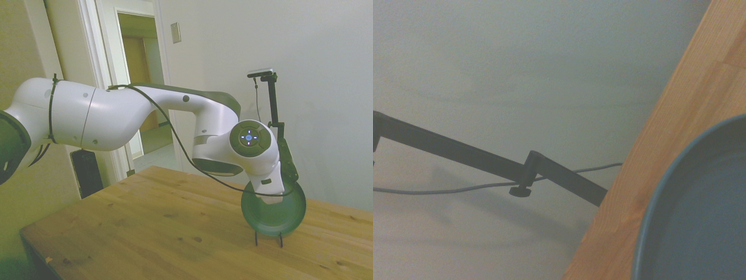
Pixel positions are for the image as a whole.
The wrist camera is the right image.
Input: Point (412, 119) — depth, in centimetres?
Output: about 58.6 centimetres
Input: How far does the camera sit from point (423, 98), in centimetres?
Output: about 58.3 centimetres
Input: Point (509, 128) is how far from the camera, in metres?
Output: about 0.667 metres
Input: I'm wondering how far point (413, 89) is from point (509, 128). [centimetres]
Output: about 17.8 centimetres
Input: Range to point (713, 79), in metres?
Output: about 0.369 metres
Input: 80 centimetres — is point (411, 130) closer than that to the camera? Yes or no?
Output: yes
